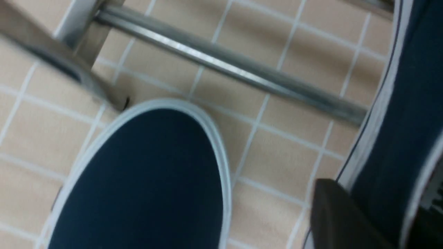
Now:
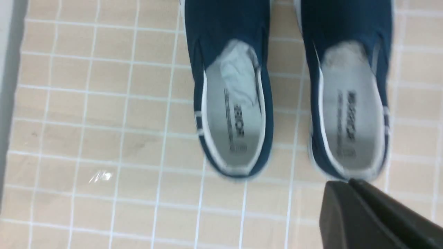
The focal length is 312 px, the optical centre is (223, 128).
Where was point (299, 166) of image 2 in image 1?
out of view
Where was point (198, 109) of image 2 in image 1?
out of view
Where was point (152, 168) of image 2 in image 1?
out of view
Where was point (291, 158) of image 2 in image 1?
out of view
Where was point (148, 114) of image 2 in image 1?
out of view
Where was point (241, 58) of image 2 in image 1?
out of view
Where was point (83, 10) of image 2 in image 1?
out of view
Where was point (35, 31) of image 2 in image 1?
out of view
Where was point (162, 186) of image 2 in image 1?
out of view
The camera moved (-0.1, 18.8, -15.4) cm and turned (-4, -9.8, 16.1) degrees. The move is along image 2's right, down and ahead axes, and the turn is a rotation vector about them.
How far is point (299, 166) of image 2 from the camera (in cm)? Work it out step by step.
Same point in image 1: out of view, so can't triangulate
Depth ≈ 33.3 cm
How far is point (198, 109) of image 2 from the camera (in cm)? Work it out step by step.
Same point in image 1: out of view, so can't triangulate
Depth ≈ 28.2 cm
